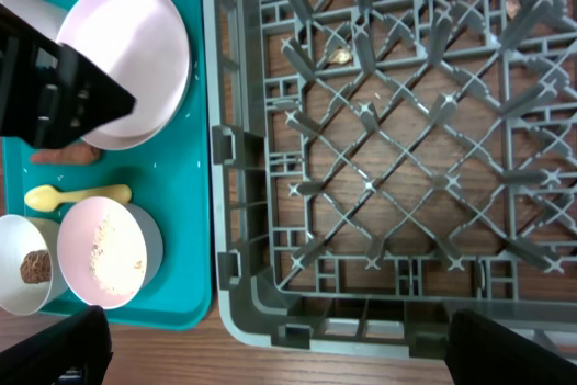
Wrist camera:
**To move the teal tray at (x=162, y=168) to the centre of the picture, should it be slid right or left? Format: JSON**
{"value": "right"}

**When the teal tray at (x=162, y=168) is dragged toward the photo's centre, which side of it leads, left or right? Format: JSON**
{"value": "right"}

